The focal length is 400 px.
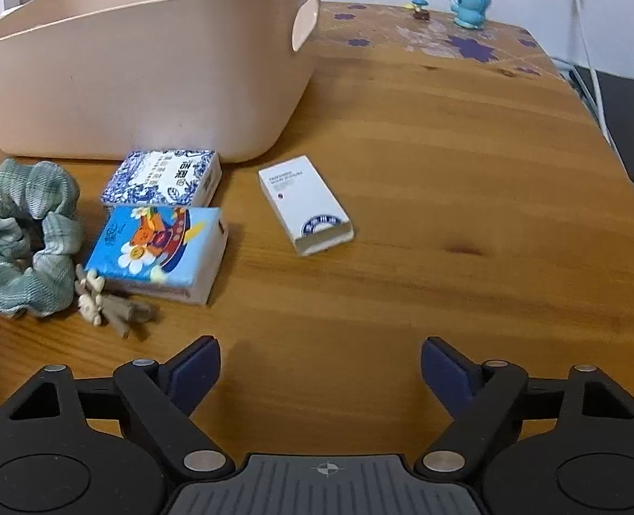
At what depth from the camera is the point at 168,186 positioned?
0.703 ft

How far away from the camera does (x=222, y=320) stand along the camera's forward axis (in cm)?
18.7

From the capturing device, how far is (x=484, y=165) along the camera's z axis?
0.258m

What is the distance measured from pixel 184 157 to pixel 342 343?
144mm

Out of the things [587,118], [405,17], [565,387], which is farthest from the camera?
[405,17]

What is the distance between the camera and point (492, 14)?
491 mm

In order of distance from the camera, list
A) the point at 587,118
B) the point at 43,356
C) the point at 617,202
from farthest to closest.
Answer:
the point at 587,118 > the point at 617,202 > the point at 43,356

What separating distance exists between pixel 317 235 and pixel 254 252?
0.036m

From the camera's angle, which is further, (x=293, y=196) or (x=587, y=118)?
(x=587, y=118)

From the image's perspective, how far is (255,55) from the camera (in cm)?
19.6

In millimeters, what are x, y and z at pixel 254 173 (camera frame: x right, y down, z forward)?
(-40, -54, 254)

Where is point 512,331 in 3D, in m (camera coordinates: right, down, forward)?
(0.094, 0.036, 0.177)

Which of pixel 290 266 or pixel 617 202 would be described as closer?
pixel 290 266

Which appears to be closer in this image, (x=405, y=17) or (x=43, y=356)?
(x=43, y=356)

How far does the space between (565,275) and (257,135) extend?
0.201m

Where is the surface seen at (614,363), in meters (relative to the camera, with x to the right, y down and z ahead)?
(0.151, 0.055, 0.161)

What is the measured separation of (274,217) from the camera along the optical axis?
22.9 centimetres

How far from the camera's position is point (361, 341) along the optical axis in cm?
17.8

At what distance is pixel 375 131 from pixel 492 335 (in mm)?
172

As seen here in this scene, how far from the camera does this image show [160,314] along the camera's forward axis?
0.188m

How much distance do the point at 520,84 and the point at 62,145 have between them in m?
0.419

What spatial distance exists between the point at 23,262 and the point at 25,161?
0.150 m

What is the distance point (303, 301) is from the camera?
193 mm
